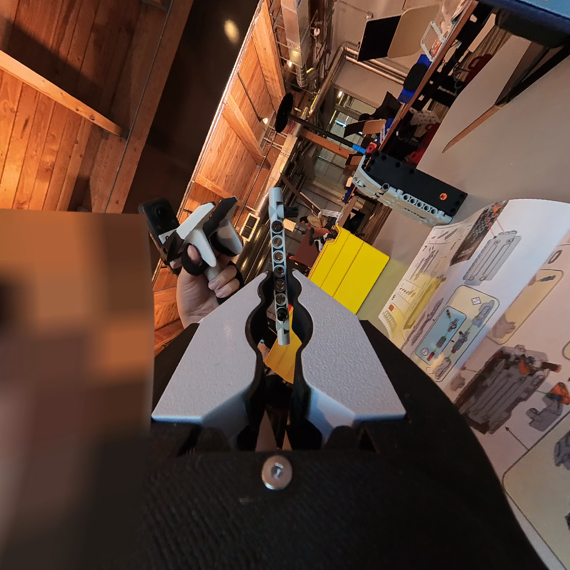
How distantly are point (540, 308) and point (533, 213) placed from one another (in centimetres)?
5.8

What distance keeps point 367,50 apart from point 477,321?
2.531 metres

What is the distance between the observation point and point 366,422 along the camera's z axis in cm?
6.2

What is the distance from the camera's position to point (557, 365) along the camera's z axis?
0.323ft

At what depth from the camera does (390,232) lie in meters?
0.514

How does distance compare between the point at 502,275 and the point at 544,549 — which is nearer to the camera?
the point at 544,549

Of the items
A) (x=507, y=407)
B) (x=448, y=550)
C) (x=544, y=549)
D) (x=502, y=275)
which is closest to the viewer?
(x=448, y=550)

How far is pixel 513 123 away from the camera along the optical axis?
25.3 centimetres

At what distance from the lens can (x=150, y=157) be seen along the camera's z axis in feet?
9.186

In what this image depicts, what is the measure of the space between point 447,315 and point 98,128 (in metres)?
3.718

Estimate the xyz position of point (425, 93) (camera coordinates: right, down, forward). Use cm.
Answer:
(118.8, -161.1, 226.0)

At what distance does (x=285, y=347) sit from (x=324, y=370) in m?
0.397

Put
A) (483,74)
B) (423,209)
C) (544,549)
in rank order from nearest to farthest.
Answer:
1. (544,549)
2. (423,209)
3. (483,74)

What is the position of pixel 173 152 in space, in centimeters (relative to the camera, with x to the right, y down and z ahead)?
(-118.3, -139.5, 276.7)

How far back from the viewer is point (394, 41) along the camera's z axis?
1906mm

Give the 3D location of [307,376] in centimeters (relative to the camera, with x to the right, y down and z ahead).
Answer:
(0.6, 2.7, 7.3)

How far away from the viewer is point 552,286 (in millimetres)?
117

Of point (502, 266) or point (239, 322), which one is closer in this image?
point (239, 322)

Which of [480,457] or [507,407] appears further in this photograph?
[507,407]

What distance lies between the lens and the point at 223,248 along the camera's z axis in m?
0.346

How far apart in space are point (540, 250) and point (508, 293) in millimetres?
26

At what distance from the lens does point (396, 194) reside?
279mm

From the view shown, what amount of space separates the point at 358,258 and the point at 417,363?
271 mm
